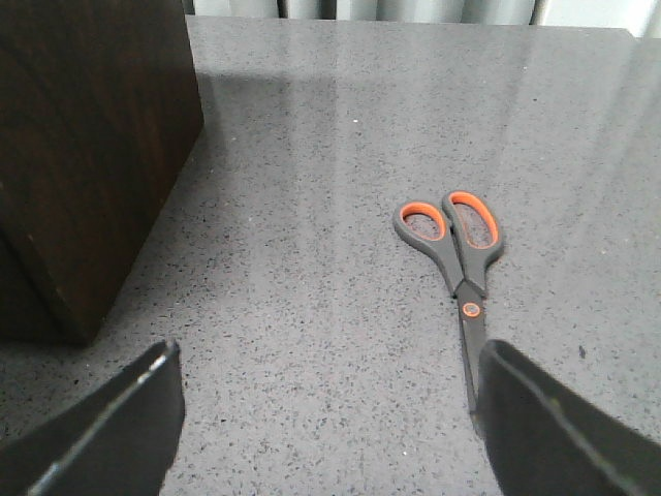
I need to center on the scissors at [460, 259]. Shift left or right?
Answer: Should be right.
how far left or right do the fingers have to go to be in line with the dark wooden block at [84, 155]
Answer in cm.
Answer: Should be 13.6 cm left.
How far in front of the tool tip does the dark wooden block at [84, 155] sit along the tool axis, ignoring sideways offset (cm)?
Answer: 18.1 cm or so.
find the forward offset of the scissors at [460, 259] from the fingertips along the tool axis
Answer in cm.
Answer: Approx. 23.0 cm.
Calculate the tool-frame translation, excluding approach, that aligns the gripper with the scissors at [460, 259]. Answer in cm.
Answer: It's 9.2 cm right and 7.0 cm down.
